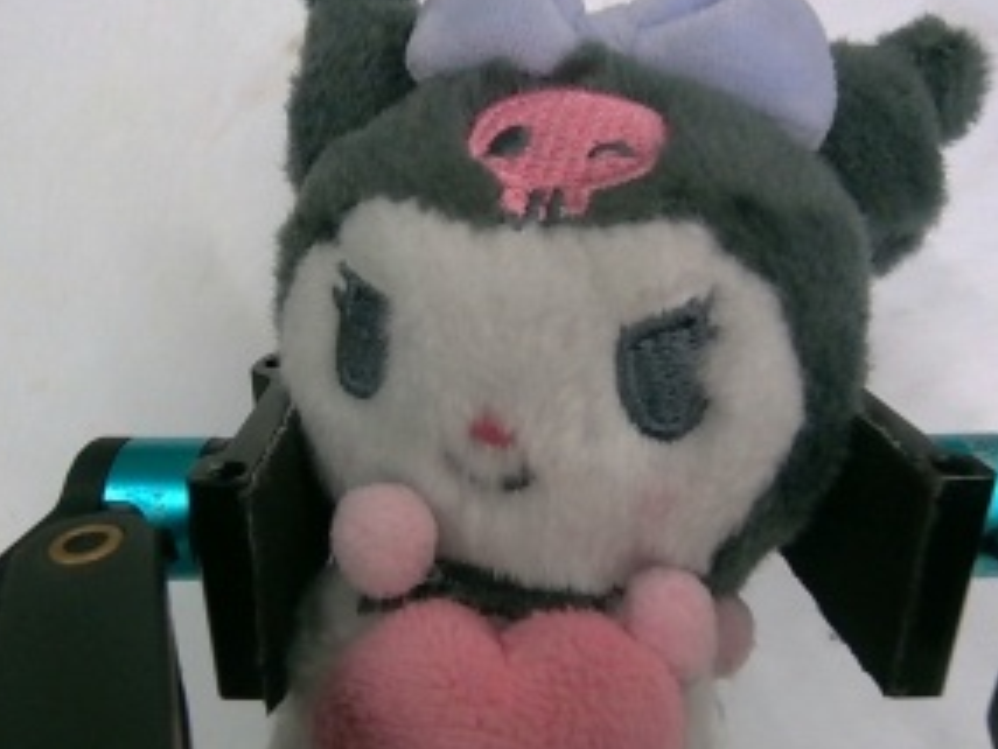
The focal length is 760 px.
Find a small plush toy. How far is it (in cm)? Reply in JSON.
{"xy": [621, 187], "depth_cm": 6.3}
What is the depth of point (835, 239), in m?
0.063
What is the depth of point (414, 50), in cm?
7.7
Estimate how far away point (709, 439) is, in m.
0.062
